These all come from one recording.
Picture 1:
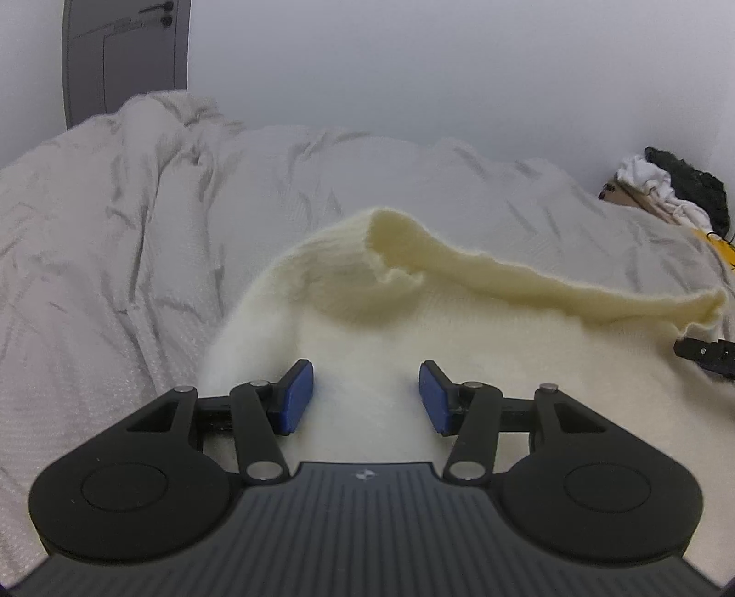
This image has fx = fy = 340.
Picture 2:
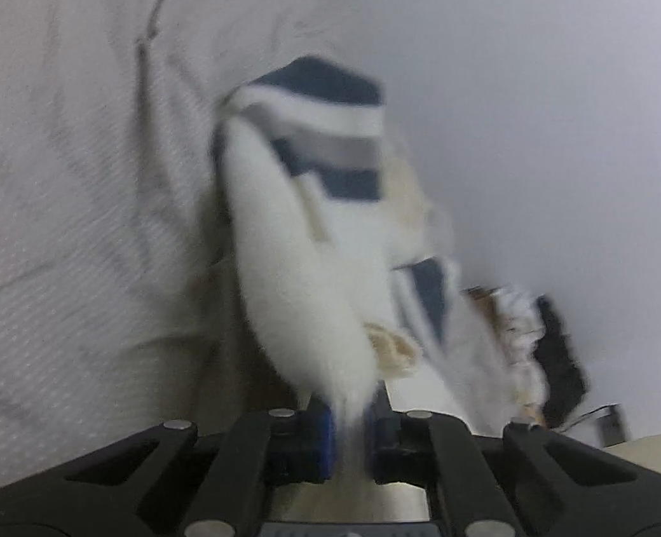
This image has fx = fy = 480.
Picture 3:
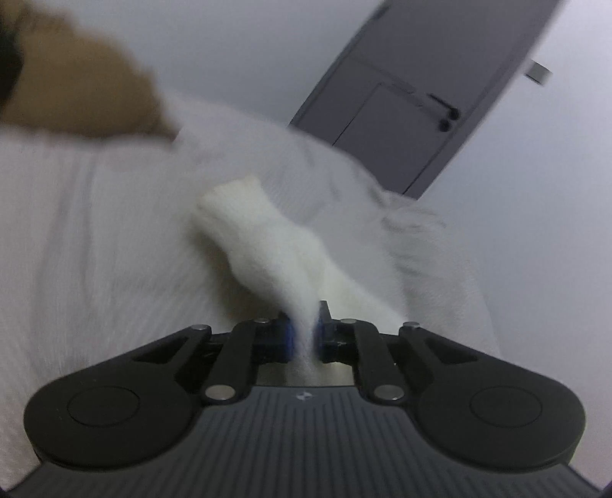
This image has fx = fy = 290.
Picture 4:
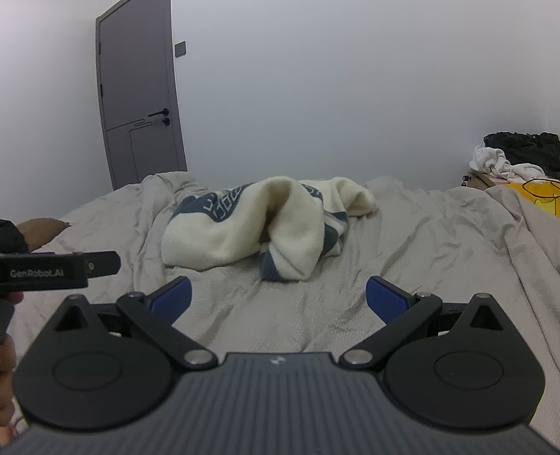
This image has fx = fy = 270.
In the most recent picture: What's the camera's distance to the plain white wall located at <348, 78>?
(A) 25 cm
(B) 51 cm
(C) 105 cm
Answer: (C) 105 cm
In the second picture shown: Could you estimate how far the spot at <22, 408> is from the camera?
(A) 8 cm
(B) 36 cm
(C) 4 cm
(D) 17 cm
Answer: (D) 17 cm
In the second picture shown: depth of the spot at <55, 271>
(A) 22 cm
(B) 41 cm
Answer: (A) 22 cm
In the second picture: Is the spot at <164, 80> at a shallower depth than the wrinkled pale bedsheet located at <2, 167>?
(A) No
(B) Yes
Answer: (A) No
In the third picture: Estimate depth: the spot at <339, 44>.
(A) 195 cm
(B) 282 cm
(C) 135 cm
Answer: (C) 135 cm
